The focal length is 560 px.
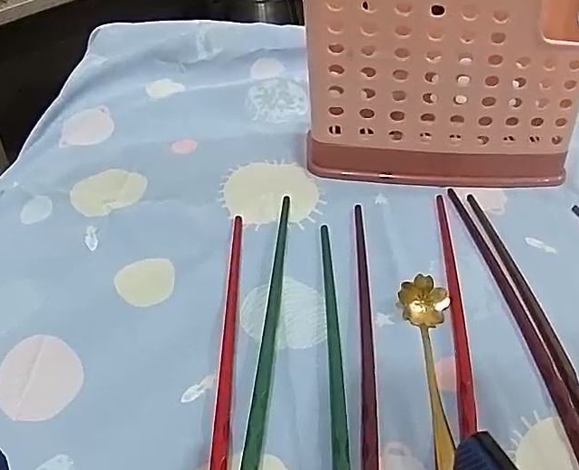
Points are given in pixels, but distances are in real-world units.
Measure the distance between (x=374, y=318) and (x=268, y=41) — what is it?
318 mm

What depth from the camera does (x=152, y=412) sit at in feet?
0.771

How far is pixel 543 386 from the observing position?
9.58 inches

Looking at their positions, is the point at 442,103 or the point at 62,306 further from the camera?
the point at 442,103

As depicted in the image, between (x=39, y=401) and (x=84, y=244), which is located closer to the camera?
(x=39, y=401)

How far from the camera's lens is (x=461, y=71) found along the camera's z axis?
1.021ft

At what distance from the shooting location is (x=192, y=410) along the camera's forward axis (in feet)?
0.776

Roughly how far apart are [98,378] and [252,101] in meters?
0.270

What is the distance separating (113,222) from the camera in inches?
13.12

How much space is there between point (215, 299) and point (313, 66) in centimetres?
15.2

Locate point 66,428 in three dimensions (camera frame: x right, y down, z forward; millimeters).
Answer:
(-100, 87, 225)

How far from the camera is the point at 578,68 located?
30.8cm

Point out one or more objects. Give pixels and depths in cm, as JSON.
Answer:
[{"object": "pink perforated utensil holder", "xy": [443, 82], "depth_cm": 31.7}, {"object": "gold flower spoon", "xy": [430, 362], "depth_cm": 25.7}]

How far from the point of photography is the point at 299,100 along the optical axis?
443 millimetres

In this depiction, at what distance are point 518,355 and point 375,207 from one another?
0.428 feet

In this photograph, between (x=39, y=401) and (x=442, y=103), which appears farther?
(x=442, y=103)

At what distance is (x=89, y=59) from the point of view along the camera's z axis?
50.9cm

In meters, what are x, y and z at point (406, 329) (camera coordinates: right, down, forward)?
(0.059, 0.047, 0.272)
